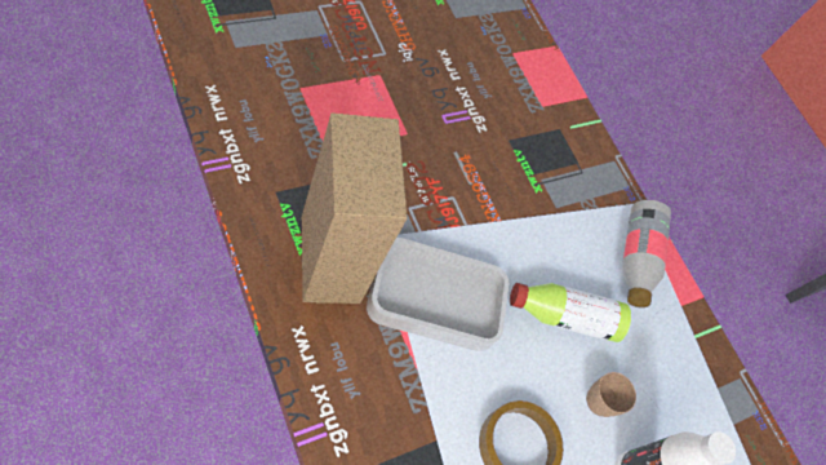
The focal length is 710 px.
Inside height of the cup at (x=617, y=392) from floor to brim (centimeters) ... 3.5
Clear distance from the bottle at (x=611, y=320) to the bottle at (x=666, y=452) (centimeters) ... 12.8
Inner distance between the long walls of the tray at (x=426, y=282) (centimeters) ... 9.2
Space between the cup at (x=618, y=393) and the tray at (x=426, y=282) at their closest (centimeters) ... 12.5
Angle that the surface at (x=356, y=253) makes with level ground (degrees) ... 90
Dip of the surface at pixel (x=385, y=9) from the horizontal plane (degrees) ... 0
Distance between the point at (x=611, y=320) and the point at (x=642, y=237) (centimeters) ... 14.0
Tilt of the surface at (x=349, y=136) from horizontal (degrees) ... 0
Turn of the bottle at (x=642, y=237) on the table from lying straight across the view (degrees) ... 73
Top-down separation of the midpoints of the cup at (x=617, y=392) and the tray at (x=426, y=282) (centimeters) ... 23.6
